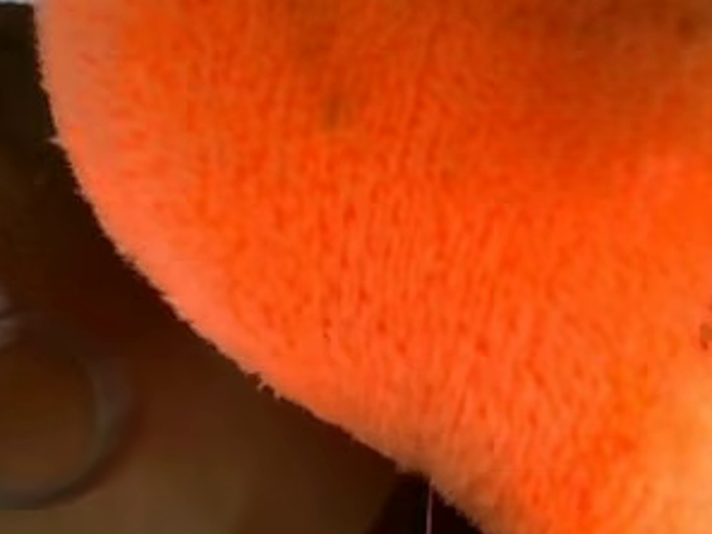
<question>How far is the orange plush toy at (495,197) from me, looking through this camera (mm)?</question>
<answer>61mm or so.</answer>
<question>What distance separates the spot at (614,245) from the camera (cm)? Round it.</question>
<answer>Estimated at 6cm.</answer>
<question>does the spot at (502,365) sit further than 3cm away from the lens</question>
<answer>yes</answer>
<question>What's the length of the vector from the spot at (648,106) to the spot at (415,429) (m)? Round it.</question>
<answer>It's about 0.03m.</answer>
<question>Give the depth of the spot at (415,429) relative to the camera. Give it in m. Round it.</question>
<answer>0.06m or so.</answer>
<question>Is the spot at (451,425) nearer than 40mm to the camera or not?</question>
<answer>no</answer>
